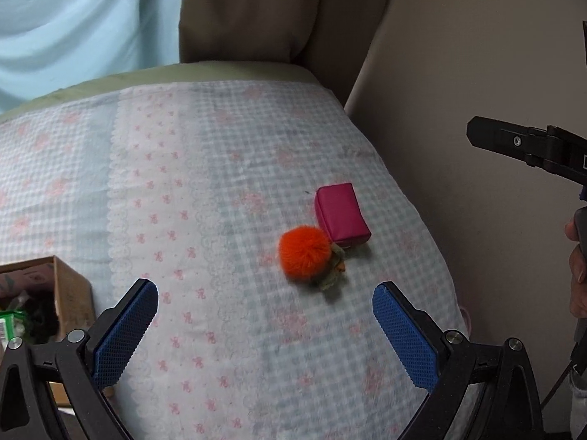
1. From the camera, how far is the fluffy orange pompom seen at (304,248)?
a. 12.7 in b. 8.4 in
a
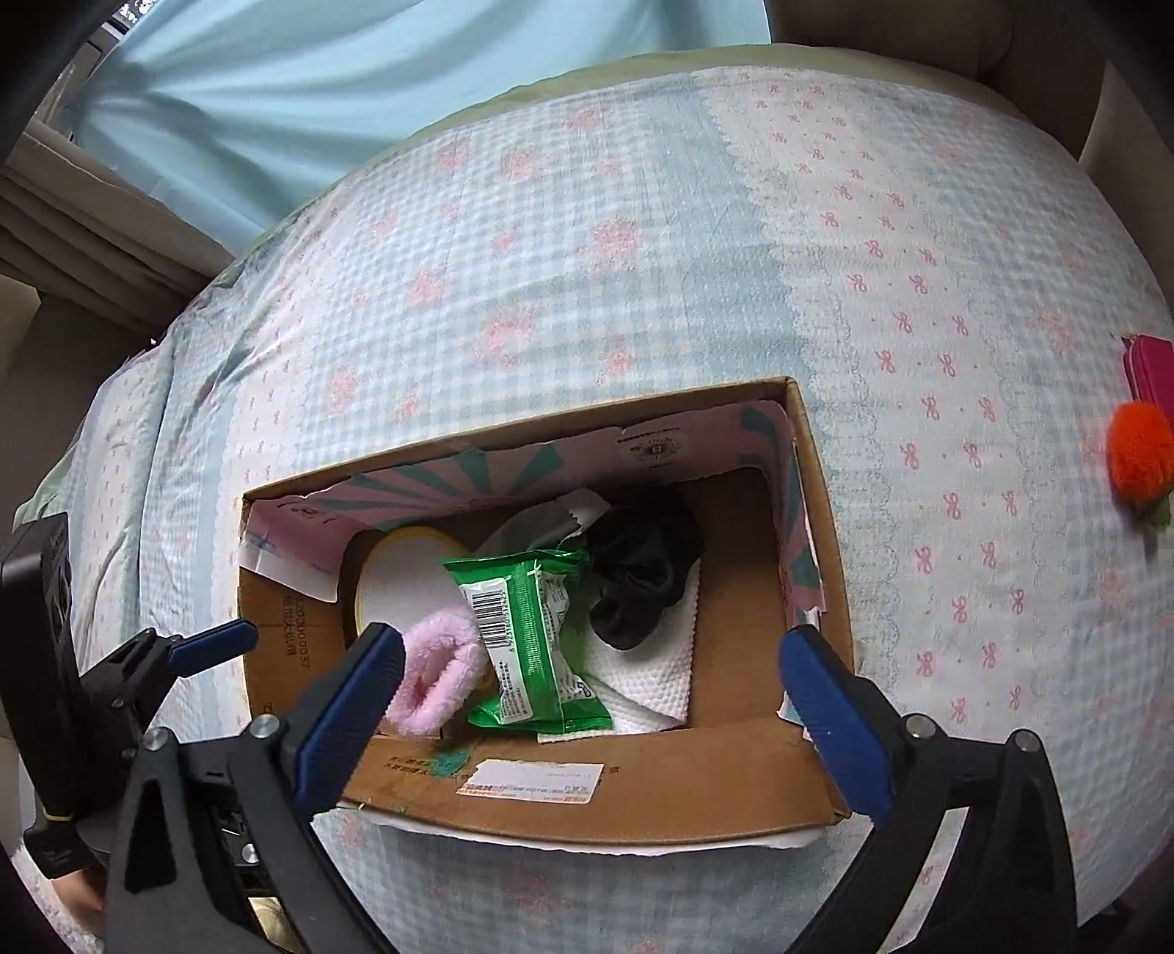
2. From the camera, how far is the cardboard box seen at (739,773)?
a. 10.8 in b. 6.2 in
b
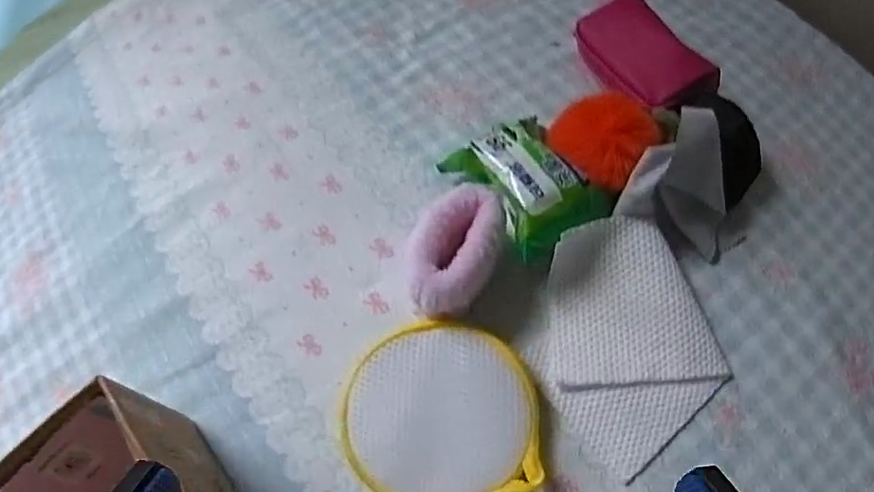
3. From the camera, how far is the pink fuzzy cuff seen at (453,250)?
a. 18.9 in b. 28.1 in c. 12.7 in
c
